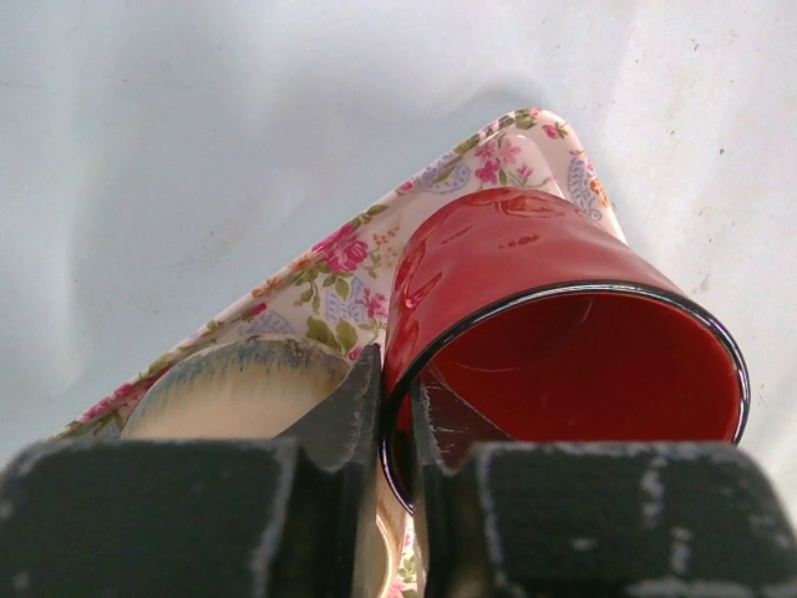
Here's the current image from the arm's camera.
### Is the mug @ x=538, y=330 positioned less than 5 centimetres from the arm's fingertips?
No

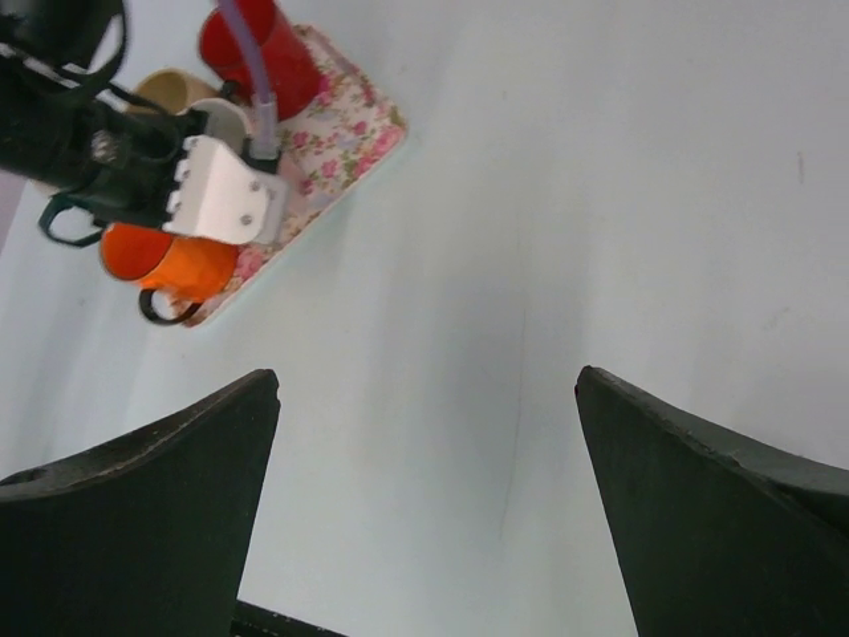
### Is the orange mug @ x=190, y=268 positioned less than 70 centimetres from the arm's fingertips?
Yes

